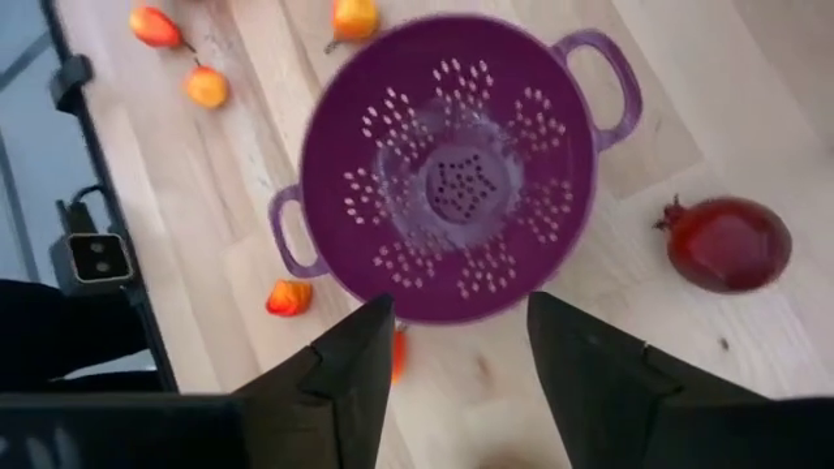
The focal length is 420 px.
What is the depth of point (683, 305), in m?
0.230
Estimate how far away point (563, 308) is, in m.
0.093
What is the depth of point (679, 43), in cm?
23.1
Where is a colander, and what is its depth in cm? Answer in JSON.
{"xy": [456, 141], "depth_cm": 25.7}
